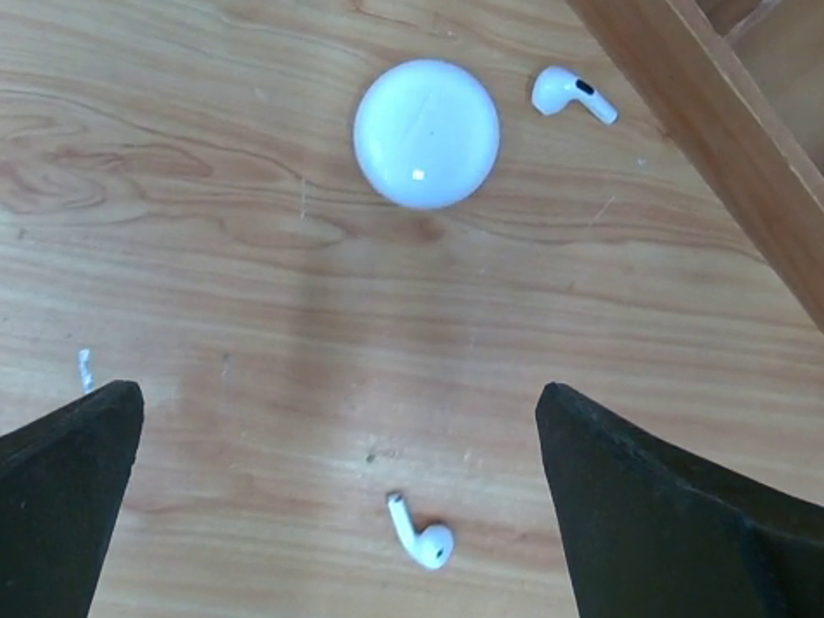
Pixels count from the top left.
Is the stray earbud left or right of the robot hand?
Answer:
Right
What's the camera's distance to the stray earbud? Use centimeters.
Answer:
25.8 cm
